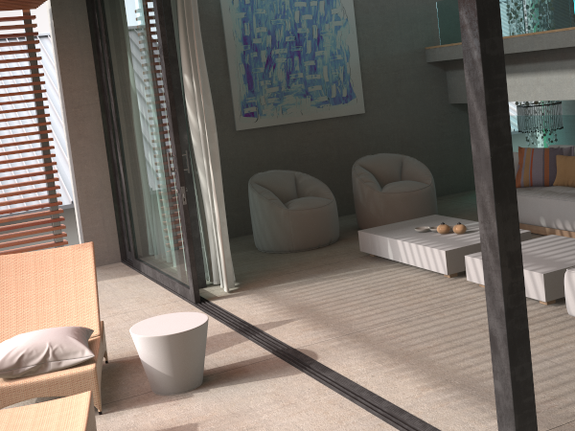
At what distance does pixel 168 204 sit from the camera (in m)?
7.46

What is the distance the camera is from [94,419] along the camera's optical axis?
4503 millimetres

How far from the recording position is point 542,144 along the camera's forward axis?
1025cm

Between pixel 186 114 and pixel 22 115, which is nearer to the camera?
pixel 186 114

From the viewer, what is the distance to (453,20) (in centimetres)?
1046

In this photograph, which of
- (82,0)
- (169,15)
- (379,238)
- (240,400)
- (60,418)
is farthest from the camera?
(82,0)

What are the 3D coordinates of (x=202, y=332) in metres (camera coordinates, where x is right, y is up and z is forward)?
(-0.51, -0.70, 5.18)

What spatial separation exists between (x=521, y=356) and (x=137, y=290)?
4.96m

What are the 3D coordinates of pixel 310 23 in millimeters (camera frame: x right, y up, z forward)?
(268, 2303, 10024)

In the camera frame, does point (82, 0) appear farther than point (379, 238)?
Yes

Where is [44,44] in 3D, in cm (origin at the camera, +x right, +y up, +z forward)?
(-482, 340, 1689)

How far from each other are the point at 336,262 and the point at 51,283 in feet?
9.92

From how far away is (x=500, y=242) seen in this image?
3.52 meters

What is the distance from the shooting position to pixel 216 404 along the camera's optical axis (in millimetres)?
4939

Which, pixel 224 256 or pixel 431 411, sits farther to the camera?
pixel 224 256

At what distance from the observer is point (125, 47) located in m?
7.91

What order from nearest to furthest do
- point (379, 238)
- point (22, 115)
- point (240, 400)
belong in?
point (240, 400) < point (379, 238) < point (22, 115)

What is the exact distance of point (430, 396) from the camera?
4.59 m

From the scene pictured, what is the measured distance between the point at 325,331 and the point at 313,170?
453 centimetres

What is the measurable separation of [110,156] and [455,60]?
4536 millimetres

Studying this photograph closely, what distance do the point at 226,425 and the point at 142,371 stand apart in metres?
1.24

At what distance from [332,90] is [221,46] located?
1488 millimetres

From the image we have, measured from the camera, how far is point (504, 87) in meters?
3.46
